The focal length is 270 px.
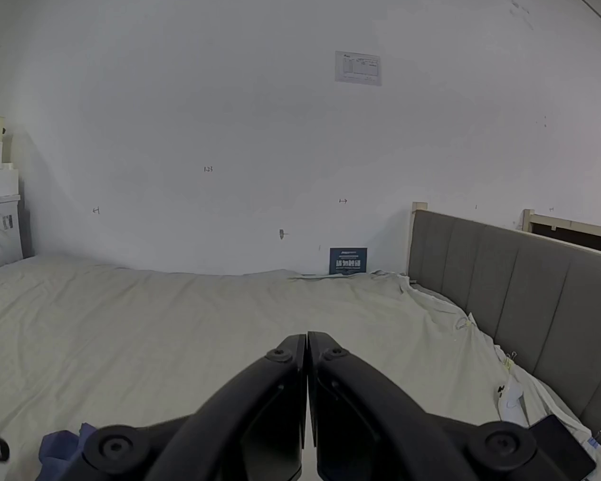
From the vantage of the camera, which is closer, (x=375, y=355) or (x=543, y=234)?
(x=375, y=355)

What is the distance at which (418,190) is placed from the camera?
1.206m

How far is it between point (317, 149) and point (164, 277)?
2.851 feet

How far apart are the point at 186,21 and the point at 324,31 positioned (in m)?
0.708

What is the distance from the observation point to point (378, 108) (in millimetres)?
1118

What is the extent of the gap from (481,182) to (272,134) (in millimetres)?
1117

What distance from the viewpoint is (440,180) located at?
3.939ft

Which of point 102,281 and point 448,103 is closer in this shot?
point 102,281

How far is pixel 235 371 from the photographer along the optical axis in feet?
1.749

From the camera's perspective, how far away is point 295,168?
1.162 meters

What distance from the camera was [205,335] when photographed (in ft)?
2.180

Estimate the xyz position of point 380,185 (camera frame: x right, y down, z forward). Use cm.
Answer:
(37.1, -25.1, 119.3)

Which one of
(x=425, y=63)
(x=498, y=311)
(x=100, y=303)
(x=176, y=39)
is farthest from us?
(x=425, y=63)

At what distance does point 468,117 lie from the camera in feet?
3.727

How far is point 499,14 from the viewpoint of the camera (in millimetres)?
980

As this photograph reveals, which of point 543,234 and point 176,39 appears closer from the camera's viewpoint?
point 176,39

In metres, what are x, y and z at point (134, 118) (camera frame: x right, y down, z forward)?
(-0.821, -0.574, 1.069)

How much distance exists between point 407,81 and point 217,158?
38.68 inches

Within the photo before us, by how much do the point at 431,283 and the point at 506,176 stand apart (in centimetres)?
90.1

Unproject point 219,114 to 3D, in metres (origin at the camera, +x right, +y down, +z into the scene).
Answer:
(-0.370, -0.560, 1.094)

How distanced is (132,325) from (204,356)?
26.3 centimetres

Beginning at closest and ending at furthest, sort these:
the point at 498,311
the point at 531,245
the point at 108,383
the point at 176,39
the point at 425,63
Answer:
the point at 108,383 → the point at 531,245 → the point at 498,311 → the point at 176,39 → the point at 425,63

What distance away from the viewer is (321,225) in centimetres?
121.7
